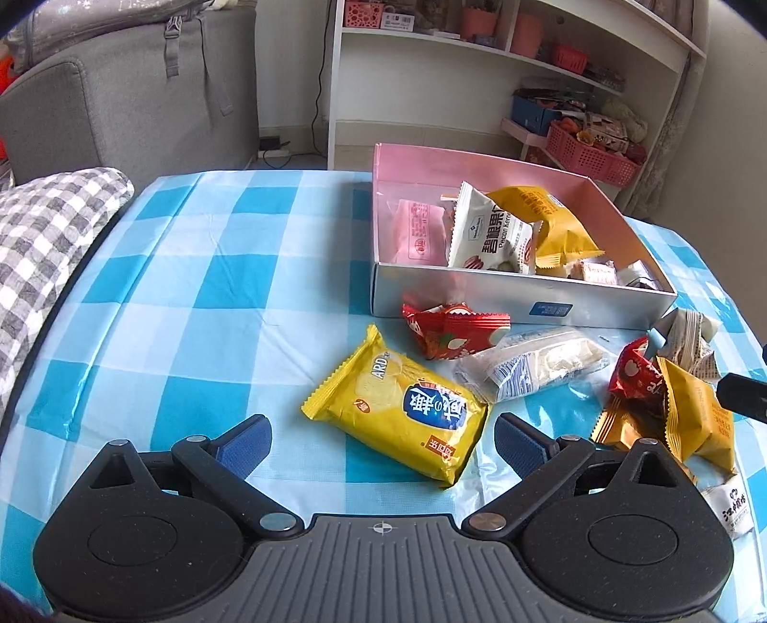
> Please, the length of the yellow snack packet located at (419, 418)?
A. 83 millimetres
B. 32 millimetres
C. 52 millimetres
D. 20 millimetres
A.
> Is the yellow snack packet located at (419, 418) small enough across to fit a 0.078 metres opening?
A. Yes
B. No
A.
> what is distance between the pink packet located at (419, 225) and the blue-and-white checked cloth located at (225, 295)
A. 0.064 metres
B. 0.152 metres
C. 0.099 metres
B.
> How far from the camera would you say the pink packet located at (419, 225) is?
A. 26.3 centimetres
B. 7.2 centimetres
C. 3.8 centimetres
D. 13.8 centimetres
A.
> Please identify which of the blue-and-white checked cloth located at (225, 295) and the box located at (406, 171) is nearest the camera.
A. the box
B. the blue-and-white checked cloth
B.
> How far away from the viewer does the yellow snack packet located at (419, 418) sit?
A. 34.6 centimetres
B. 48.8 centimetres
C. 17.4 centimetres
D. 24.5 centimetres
C.
